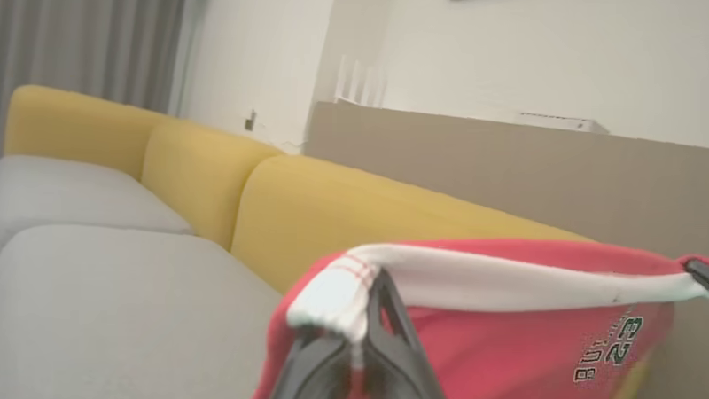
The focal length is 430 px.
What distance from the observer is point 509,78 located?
4.563 feet

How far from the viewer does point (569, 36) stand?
1.261 metres

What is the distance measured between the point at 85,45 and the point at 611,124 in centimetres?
312.0

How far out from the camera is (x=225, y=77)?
2.470 meters

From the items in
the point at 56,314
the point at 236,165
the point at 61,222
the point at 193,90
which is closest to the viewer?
the point at 56,314

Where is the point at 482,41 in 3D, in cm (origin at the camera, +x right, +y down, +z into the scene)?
(42.6, -52.2, 149.3)

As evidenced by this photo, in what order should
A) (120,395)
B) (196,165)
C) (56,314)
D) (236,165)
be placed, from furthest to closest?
(196,165) > (236,165) > (56,314) > (120,395)

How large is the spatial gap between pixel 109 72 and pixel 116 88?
109mm

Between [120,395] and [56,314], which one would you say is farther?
[56,314]

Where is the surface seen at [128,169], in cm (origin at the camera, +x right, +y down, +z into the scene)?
(-120.5, -15.6, 233.1)

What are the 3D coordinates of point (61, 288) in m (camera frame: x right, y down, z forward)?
(-0.536, 0.162, 0.768)

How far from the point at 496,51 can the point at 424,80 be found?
0.297 metres

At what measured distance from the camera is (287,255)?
1.170 metres

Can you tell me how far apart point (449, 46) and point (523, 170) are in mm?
745

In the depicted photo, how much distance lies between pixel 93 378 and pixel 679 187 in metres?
0.996

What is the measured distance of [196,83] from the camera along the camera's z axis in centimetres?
283.2

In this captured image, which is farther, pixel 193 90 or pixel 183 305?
pixel 193 90

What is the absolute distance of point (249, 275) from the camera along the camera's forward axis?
1.112 m

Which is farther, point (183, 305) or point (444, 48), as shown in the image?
point (444, 48)

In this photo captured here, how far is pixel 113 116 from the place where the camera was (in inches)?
89.00

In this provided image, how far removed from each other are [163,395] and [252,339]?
21.8 centimetres

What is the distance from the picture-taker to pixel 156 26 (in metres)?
3.165

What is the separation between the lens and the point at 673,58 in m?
1.052
